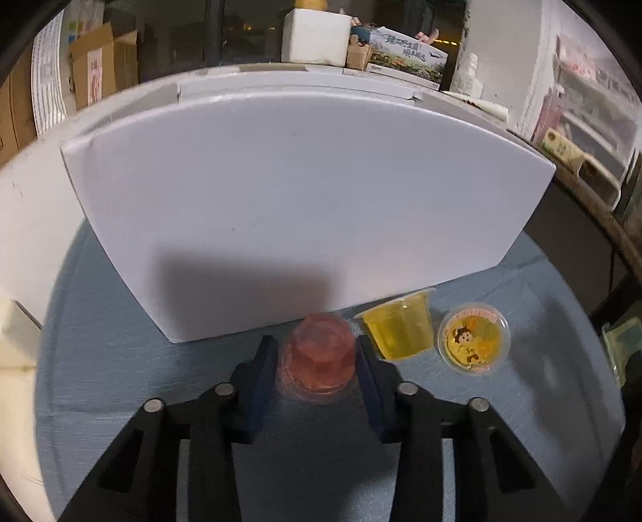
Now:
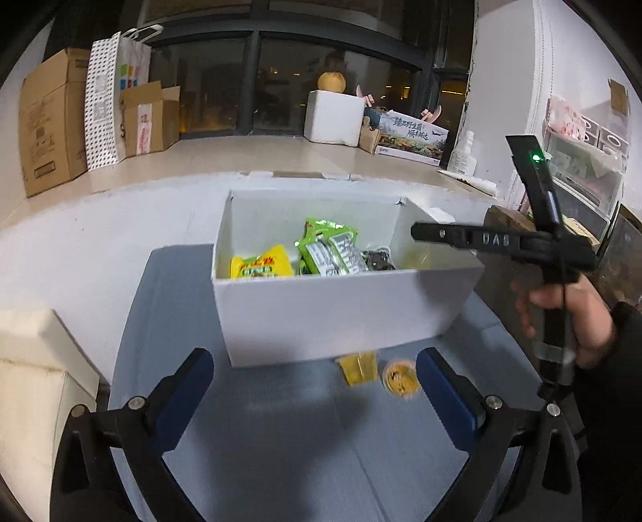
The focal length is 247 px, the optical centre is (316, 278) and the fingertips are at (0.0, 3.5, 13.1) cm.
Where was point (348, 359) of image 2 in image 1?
[379, 312]
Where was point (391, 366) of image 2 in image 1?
[454, 318]
